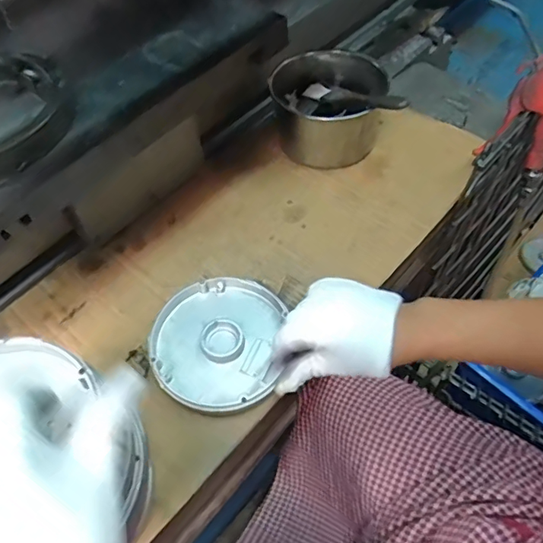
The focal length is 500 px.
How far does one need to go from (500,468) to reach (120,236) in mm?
480

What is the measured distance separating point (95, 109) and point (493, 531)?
20.30 inches

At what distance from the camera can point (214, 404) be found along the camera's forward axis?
44.9 cm

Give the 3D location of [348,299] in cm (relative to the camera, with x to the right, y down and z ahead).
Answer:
(6.9, 2.5, 44.5)

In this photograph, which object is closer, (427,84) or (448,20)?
(427,84)

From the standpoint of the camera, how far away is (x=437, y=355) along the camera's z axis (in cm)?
42.4

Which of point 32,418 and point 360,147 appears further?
point 360,147

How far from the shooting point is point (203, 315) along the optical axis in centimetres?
51.3

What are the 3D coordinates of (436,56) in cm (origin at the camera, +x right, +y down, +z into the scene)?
(27.6, -35.9, 82.8)

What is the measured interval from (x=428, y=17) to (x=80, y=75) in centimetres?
63.2

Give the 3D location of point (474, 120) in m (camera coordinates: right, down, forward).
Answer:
(0.290, -0.216, 0.710)

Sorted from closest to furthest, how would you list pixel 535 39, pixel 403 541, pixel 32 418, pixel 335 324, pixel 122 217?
pixel 32 418 → pixel 335 324 → pixel 403 541 → pixel 122 217 → pixel 535 39

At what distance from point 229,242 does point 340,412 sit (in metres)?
0.248

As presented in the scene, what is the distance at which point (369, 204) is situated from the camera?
24.13 inches

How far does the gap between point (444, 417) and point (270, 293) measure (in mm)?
247

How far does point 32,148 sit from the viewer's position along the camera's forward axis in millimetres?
422

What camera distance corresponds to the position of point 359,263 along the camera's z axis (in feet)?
1.840

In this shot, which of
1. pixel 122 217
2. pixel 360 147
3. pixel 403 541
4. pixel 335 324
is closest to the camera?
pixel 335 324

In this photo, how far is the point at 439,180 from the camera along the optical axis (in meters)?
0.627

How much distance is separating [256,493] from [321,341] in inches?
31.06

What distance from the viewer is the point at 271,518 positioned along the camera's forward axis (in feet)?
2.172

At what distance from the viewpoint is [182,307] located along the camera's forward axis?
0.516 metres

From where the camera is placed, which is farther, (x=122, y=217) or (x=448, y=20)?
(x=448, y=20)
